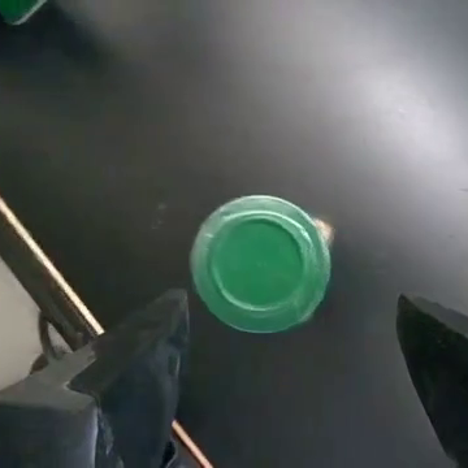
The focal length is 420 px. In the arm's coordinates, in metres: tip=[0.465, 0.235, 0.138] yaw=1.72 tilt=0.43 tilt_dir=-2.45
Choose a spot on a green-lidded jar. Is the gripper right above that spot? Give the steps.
Green-lidded jar: at (258, 291)
Going straight down, the gripper lands at: (306, 295)
Error right in the picture ≈ -0.015 m
Error up in the picture ≈ 0.000 m
Picture right, in the arm's axes = (cos(yaw), sin(yaw)) = (cos(1.72), sin(1.72)) = (-0.149, 0.989)
Picture up, in the arm's axes = (-sin(yaw), cos(yaw)) = (-0.989, -0.149)
Move = error right × picture right + error up × picture up = -0.015 × (-0.149, 0.989) + 0.000 × (-0.989, -0.149) = (0.002, -0.015) m
Target = tip + move = (0.465, 0.235) + (0.002, -0.015) = (0.467, 0.220) m
Distance to move = √(0.002² + (-0.015)²) = 0.015 m
Lined up (within 0.02 m)? 0.015 < 0.02, so yes
